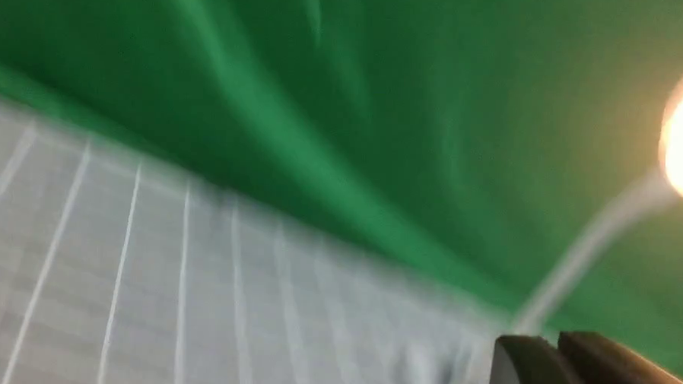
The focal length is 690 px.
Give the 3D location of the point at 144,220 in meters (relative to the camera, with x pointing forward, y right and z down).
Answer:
(0.504, -0.147, 0.022)

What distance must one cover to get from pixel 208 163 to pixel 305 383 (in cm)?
24.9

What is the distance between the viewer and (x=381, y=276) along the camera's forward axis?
0.611 meters

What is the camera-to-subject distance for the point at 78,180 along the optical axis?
505 millimetres

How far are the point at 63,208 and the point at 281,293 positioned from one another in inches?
6.66

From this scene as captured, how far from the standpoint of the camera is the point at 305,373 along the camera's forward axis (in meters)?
0.454

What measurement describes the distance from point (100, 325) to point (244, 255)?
0.150 meters

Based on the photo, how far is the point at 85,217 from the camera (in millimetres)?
475

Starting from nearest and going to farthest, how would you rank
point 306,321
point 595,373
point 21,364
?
1. point 595,373
2. point 21,364
3. point 306,321

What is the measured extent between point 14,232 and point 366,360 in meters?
0.257

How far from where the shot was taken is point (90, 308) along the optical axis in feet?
1.338

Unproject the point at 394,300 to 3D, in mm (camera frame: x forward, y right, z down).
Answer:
(589, 45, 93)

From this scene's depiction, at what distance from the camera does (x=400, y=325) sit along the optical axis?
561 millimetres

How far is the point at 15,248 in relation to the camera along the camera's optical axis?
1.370 ft

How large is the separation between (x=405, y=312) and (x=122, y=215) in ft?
0.810

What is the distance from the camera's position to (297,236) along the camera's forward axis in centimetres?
59.6

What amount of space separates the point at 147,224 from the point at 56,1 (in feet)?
0.674

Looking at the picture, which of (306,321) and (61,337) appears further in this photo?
(306,321)

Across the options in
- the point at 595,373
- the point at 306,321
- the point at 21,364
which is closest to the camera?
the point at 595,373

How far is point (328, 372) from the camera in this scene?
18.37 inches

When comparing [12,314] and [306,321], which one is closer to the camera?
[12,314]

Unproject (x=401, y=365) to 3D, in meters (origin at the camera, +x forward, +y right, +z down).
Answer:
(0.515, 0.045, 0.130)

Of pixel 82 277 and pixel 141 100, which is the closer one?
pixel 82 277
